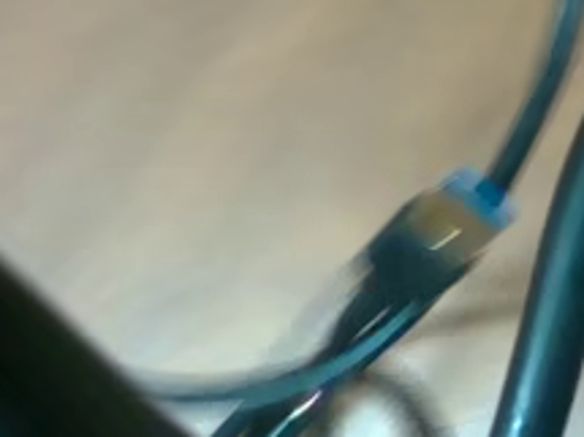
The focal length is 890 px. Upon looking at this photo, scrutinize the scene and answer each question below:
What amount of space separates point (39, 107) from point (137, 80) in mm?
46

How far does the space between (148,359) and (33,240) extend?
0.224 ft

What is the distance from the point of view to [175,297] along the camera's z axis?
28.5 cm

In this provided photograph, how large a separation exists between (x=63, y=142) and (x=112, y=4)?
0.165 ft

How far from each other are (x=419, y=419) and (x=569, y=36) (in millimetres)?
107

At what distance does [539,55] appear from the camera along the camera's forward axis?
8.74 inches

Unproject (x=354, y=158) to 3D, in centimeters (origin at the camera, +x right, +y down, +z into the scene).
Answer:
(1.9, -1.7, 25.2)

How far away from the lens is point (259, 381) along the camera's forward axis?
262 mm

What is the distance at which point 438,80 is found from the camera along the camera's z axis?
239 millimetres

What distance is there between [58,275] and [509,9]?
0.177 m

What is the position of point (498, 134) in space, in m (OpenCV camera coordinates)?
(0.054, -0.022, 0.226)

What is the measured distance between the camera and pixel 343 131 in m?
0.255

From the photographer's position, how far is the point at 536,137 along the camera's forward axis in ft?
0.722

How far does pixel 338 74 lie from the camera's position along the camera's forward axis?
0.850 feet

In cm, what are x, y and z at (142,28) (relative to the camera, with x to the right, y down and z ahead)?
(-4.8, -6.3, 30.9)

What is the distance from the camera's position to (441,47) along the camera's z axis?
0.787 ft

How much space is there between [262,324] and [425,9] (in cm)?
10.2

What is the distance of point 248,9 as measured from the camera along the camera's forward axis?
28.2 cm
